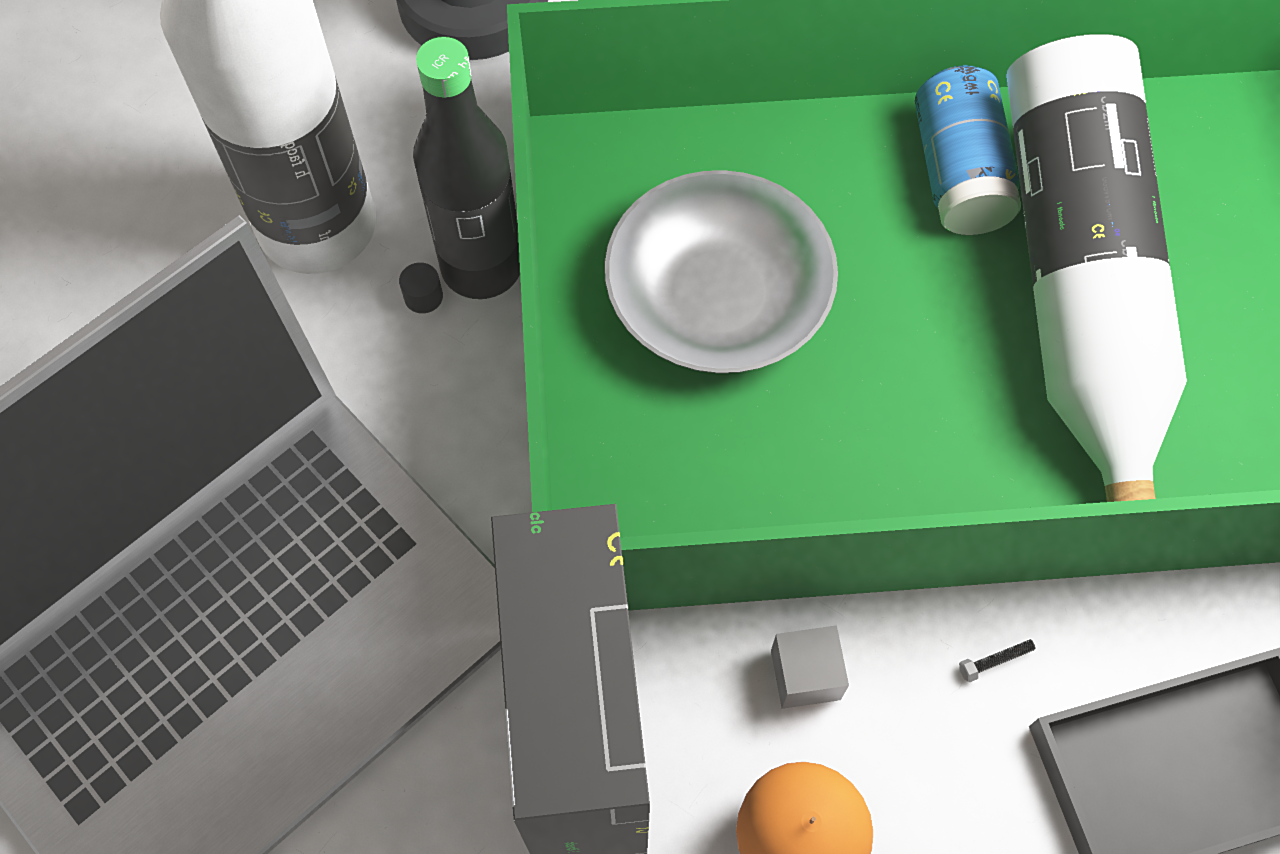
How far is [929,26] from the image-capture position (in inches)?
40.49

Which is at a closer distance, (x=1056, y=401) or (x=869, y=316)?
(x=1056, y=401)

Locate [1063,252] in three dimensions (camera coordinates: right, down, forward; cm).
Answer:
(27.6, -11.4, 93.6)

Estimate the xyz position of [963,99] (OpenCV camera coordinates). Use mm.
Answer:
(230, -233, 1022)

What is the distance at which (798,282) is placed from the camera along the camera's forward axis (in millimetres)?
1018

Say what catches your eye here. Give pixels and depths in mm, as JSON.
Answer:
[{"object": "cap", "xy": [421, 287], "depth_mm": 1003}, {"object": "bottle", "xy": [1098, 253], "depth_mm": 924}]

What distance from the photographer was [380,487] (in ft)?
3.132

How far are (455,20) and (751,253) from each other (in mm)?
290

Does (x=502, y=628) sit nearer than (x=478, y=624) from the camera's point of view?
Yes

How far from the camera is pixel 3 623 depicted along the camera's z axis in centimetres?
88.9

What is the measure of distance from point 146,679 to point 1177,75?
866 millimetres

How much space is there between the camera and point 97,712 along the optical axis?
892 millimetres

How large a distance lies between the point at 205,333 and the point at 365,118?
305mm

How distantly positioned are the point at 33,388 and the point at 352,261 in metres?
0.304

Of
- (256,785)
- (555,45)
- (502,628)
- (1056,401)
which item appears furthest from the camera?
(555,45)

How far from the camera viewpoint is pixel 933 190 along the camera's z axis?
40.38 inches

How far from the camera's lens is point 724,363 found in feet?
3.228

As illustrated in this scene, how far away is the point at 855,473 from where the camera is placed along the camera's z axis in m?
0.970
